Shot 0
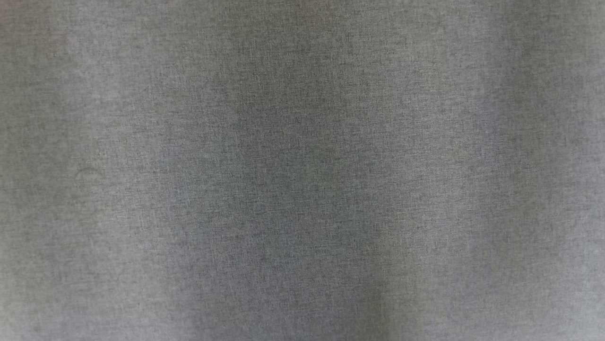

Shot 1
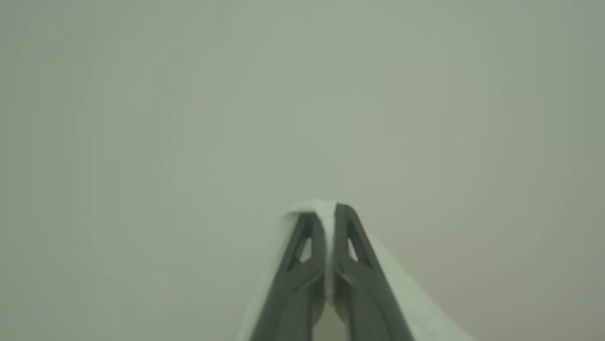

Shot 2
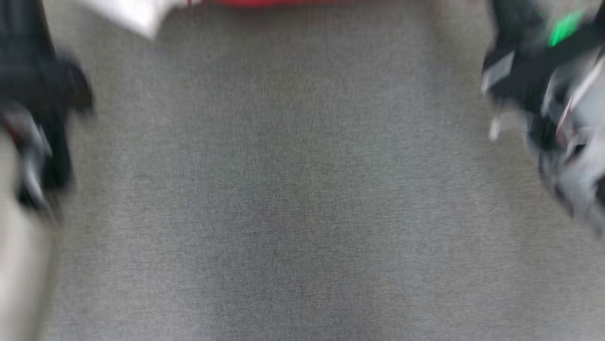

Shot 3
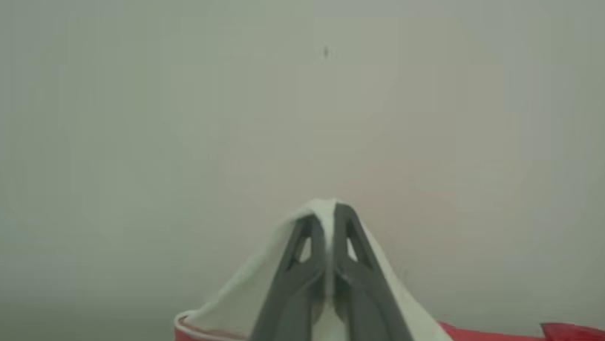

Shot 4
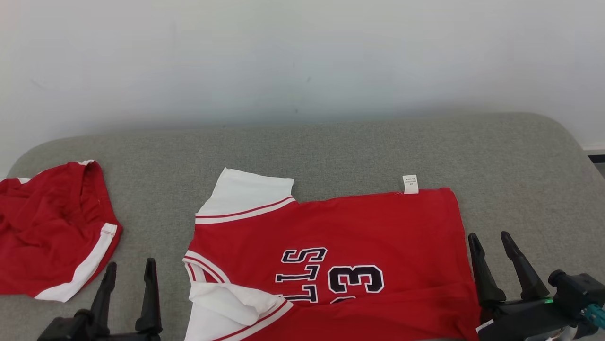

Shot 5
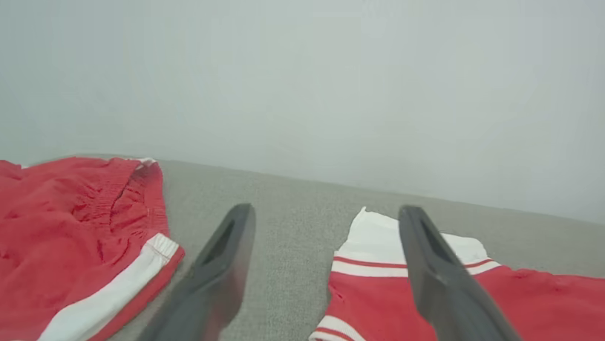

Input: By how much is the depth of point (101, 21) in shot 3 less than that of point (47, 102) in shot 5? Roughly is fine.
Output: 28 cm
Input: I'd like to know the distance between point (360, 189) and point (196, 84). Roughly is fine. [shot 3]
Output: 21 cm
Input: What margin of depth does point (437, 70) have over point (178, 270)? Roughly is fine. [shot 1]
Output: 12 cm
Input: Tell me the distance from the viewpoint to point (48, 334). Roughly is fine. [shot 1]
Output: 19 cm
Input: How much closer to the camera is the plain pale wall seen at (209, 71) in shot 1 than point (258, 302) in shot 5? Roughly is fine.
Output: 4 cm
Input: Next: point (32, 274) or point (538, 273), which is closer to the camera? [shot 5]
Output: point (32, 274)
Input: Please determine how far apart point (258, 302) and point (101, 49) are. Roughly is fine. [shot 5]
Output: 52 cm
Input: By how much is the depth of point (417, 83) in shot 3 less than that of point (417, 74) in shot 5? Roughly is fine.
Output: 21 cm
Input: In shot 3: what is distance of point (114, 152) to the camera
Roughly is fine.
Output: 36 cm
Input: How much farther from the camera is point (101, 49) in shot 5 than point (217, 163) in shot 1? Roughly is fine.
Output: 37 cm
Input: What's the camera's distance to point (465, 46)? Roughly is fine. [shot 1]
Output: 33 cm
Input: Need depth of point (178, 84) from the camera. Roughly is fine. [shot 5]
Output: 60 cm
